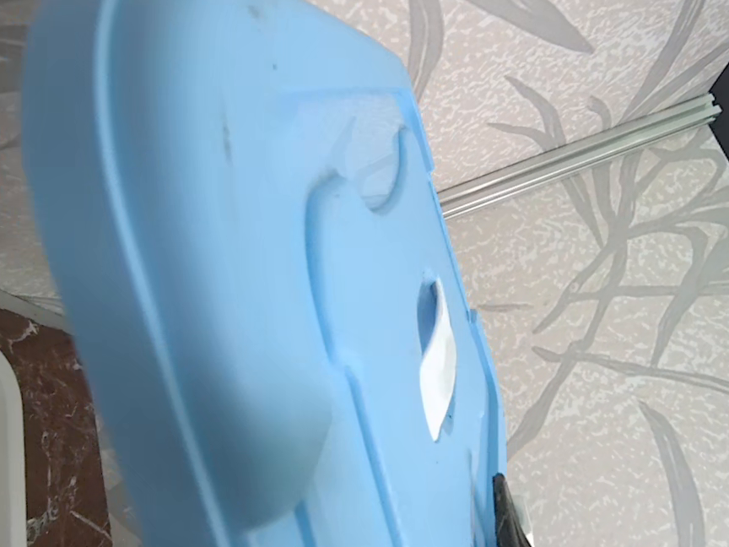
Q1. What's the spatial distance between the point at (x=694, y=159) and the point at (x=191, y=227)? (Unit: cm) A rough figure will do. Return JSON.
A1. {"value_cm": 93}

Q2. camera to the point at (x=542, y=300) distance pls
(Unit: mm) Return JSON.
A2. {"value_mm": 787}

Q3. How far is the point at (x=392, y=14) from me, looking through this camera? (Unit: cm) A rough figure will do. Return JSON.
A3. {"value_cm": 49}

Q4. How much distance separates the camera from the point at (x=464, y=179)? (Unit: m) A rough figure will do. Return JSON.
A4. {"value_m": 0.81}

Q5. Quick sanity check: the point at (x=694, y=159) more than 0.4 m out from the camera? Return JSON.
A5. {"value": true}

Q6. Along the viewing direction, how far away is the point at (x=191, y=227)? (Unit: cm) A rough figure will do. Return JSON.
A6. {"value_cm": 6}

